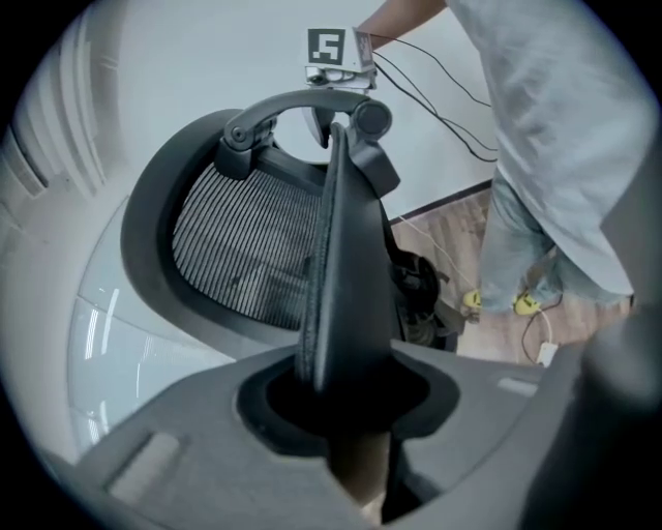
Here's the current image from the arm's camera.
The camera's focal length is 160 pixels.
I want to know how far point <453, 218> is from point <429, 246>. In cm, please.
~26.2 centimetres.
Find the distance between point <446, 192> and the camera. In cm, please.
~90.0 centimetres.
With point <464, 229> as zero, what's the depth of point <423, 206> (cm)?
~21.2 centimetres.
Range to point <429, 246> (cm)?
~97.9 centimetres.
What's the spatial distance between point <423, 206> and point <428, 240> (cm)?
~26.9 centimetres.
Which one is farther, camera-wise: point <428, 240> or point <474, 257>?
Point <428, 240>.
